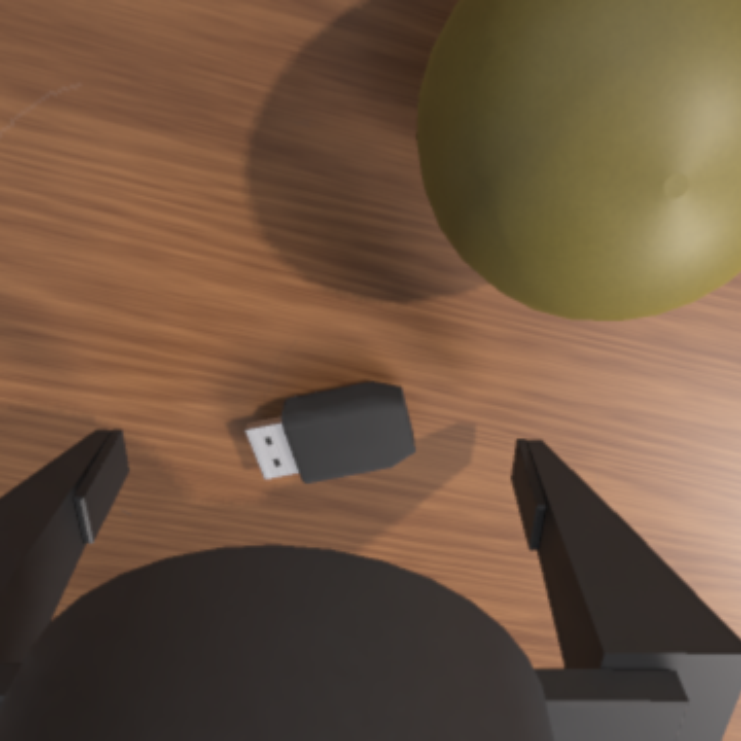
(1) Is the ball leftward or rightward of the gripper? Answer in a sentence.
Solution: To bring the tool in line with the ball, nudge it right.
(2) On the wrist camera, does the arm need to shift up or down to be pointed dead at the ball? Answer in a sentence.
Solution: Aiming the end effector at the ball requires, in the camera image, a move up.
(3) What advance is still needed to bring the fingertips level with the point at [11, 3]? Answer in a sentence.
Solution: Measured along the approach axis, the fingertips are short of the point at [11, 3] by 1.0 centimeters.
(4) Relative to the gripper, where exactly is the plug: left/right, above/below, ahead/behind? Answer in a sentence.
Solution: The TCP reaches the plug after a tool-frame translation of 0.3 centimeters right, 0.3 centimeters up and 0.3 centimeters forward.
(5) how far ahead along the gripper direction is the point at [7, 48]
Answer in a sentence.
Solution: To be level with the point at [7, 48], the gripper must still advance 1.1 centimeters.
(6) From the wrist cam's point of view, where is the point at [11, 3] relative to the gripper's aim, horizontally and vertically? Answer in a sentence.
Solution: Lining up the fingers on the point at [11, 3] means moving them 4.9 centimeters left and 8.6 centimeters up.
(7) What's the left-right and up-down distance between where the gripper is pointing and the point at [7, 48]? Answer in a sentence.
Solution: Centering the claw on the point at [7, 48] means moving it 5.1 centimeters left and 7.9 centimeters up.
